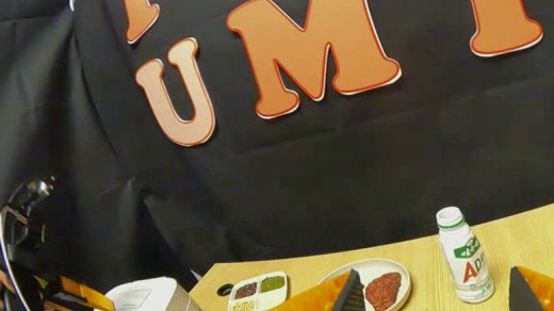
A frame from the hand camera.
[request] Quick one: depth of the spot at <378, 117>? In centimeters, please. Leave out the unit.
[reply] 72.4
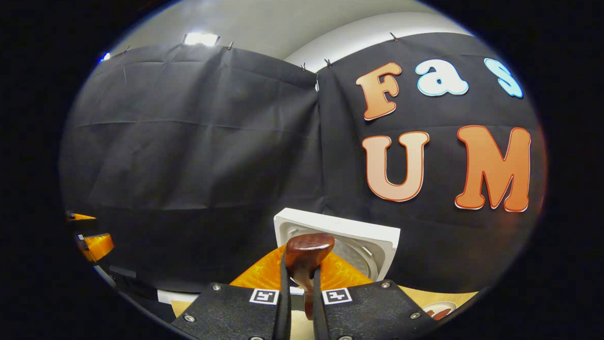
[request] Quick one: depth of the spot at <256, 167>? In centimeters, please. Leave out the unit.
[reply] 87.8
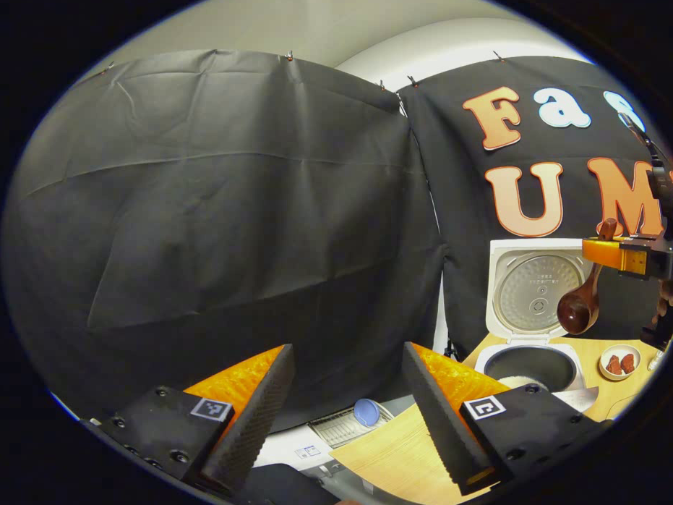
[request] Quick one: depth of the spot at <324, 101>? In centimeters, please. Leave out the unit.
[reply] 69.4
